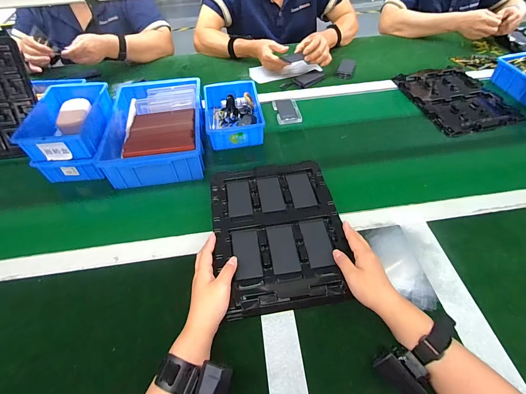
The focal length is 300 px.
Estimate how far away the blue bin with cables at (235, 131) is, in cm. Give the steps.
Edges: (233, 81), (233, 149)
Actual size ≈ 17.0 cm
Size in pixels = 149 − 81 = 68 px
Depth = focal length × actual size ÷ size in pixels = 300 × 17.0 ÷ 68 = 75.0 cm
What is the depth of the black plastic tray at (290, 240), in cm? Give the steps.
Edges: (279, 165), (279, 312)
Actual size ≈ 25.7 cm
Size in pixels = 312 − 165 = 147 px
Depth = focal length × actual size ÷ size in pixels = 300 × 25.7 ÷ 147 = 52.4 cm
